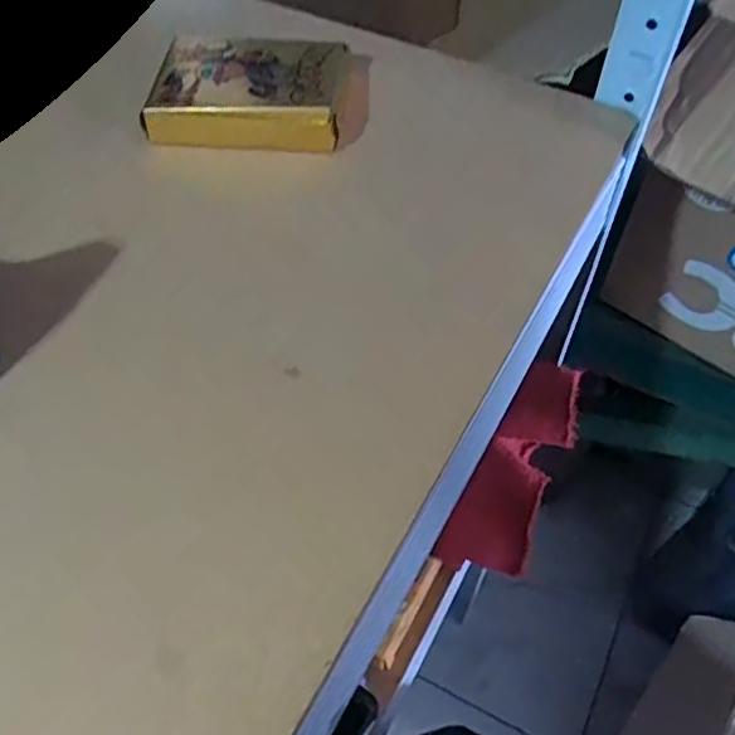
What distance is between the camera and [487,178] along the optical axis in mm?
392

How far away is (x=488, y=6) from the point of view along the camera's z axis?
0.717 metres

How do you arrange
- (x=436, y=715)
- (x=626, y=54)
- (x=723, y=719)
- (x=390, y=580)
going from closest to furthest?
(x=390, y=580) < (x=626, y=54) < (x=723, y=719) < (x=436, y=715)

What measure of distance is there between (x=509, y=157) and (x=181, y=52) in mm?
177

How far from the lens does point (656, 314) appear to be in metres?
0.574

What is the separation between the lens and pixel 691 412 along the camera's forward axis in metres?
0.638

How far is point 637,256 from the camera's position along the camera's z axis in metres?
0.543

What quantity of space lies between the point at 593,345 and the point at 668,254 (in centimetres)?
13.9

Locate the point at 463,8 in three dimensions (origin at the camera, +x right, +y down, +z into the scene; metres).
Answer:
(0.099, -0.369, 0.755)

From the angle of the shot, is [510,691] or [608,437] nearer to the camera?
[608,437]

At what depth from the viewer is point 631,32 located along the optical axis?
0.353 metres

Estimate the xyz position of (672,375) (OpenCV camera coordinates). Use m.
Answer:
(0.254, 0.007, 0.611)

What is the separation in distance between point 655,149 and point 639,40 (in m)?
0.062

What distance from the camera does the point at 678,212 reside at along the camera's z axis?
0.496 metres

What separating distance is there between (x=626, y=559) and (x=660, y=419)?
39.9cm

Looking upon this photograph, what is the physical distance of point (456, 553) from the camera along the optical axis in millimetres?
457

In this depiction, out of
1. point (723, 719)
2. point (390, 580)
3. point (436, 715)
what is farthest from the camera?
point (436, 715)

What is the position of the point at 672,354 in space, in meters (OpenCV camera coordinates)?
(0.246, -0.011, 0.592)

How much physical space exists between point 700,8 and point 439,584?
0.376 m

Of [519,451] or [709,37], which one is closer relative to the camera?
[709,37]

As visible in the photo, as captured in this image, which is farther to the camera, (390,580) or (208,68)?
(208,68)

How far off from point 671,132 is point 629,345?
261mm

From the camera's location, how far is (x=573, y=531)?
1.052 metres
